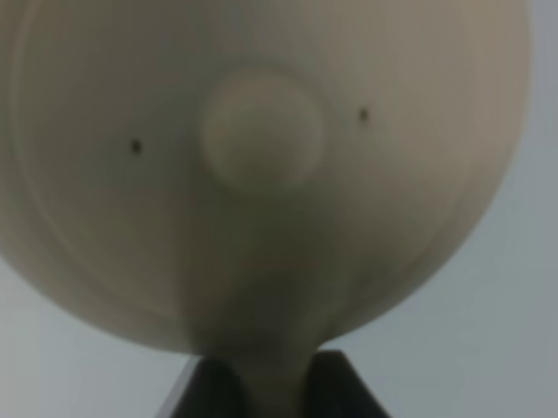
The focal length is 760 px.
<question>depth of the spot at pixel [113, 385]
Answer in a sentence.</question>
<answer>The distance between the lens and the spot at pixel [113, 385] is 0.279 m.</answer>
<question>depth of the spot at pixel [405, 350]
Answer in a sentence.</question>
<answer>The distance between the lens and the spot at pixel [405, 350] is 0.289 m.</answer>
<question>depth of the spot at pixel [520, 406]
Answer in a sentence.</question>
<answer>The distance between the lens and the spot at pixel [520, 406] is 0.313 m.</answer>
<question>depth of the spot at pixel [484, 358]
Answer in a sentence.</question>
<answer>The distance between the lens and the spot at pixel [484, 358] is 0.295 m.</answer>
